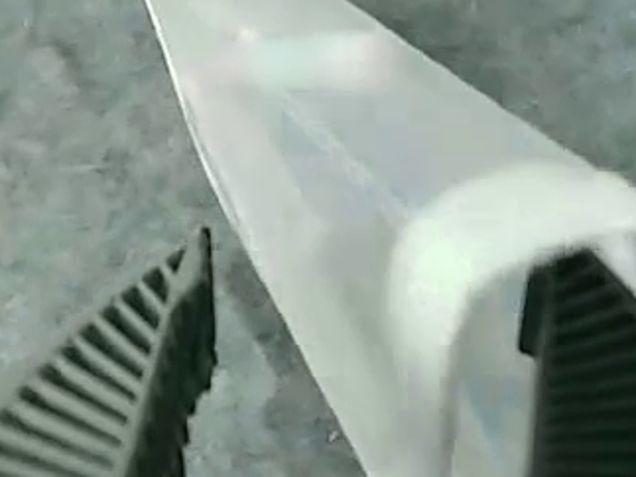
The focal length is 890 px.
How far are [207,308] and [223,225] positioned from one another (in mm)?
183

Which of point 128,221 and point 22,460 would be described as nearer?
point 22,460

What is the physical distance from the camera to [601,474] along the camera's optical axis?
0.288 ft

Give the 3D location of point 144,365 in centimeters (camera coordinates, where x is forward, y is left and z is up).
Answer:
(10.6, 2.0, -1.5)

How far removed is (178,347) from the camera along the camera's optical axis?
0.114 metres

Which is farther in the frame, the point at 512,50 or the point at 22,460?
the point at 512,50

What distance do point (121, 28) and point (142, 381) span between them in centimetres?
24.8

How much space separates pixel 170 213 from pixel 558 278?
213 mm

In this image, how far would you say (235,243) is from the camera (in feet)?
1.021

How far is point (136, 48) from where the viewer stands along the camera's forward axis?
0.325 m

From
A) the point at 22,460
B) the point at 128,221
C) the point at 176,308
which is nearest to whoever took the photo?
the point at 22,460

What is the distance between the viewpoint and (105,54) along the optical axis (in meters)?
0.325

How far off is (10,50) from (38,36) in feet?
0.037

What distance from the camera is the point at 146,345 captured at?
110 mm

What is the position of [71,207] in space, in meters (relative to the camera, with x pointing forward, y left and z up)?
(0.317, 0.088, 0.011)

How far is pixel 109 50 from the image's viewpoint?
1.067ft

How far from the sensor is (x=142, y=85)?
322 millimetres

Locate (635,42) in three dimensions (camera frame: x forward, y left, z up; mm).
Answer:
(314, -113, 70)

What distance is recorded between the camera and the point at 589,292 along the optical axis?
11.5 cm

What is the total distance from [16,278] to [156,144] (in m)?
0.067

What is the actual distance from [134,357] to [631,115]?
24.8cm

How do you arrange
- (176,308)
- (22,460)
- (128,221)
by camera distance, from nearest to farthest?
(22,460)
(176,308)
(128,221)
